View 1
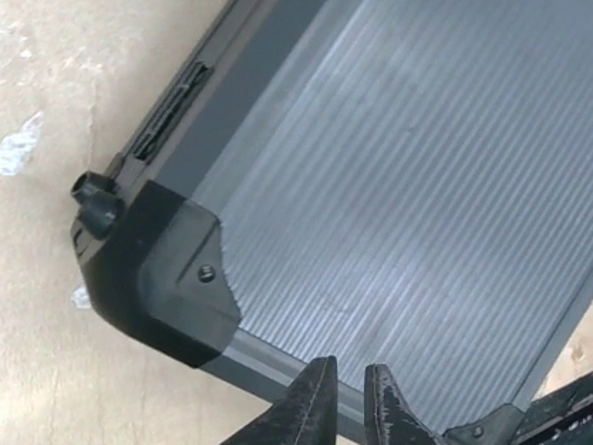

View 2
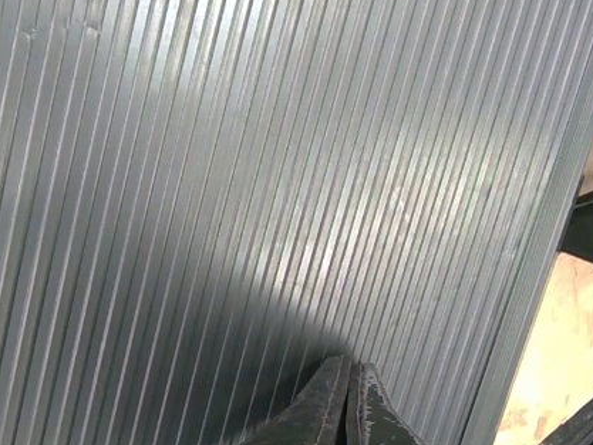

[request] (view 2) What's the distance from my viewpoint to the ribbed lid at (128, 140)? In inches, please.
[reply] About 4.8 inches.
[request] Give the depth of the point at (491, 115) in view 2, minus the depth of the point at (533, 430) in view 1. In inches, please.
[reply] -12.0 inches.
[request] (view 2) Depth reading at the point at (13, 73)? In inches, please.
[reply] About 4.5 inches.
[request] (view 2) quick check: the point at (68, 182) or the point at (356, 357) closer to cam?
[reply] The point at (68, 182).
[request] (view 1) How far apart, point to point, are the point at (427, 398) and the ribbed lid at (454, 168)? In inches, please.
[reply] About 4.0 inches.
